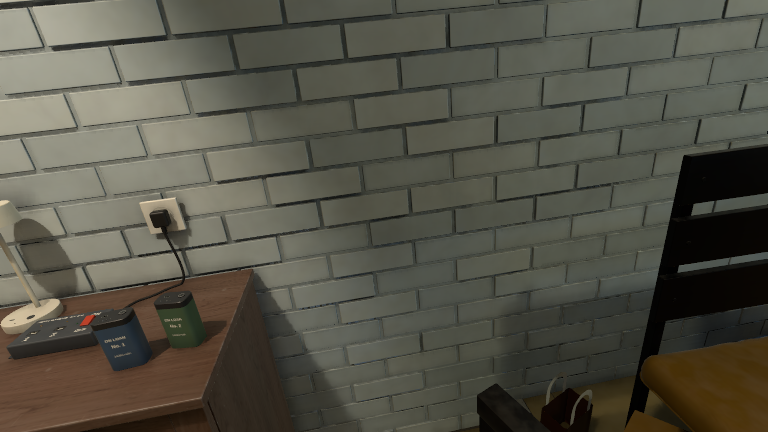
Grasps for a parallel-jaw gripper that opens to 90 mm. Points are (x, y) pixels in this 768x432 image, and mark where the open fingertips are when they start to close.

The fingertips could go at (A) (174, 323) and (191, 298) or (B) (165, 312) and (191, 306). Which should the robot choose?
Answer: A

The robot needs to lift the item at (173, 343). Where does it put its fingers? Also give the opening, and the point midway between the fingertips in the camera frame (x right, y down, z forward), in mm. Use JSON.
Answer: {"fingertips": [[155, 324], [197, 297]], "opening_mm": 85, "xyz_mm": [-386, 177, 664]}

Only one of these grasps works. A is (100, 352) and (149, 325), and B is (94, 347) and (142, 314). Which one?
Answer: B

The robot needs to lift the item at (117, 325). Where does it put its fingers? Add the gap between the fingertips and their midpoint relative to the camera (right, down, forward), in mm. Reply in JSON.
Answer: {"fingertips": [[92, 342], [141, 317]], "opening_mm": 75, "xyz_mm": [-471, 201, 629]}

